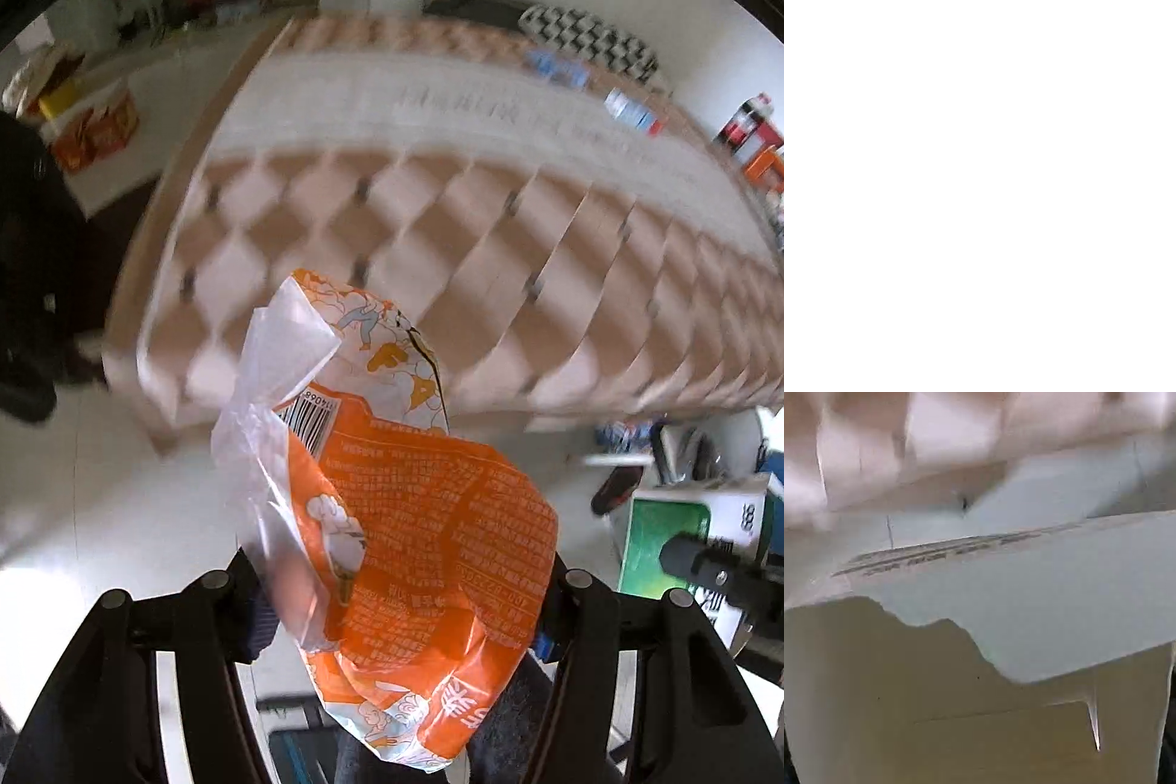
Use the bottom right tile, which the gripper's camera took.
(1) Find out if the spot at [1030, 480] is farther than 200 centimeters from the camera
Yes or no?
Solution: No
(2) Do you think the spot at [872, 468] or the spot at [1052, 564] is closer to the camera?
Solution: spot at [1052, 564]
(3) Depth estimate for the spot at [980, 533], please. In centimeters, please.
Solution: 97.0
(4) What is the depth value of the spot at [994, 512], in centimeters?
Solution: 95.3
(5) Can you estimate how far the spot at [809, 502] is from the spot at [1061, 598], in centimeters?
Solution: 19.9
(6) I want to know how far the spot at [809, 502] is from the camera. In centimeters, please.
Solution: 22.6
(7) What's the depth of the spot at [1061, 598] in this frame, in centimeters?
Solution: 6.4
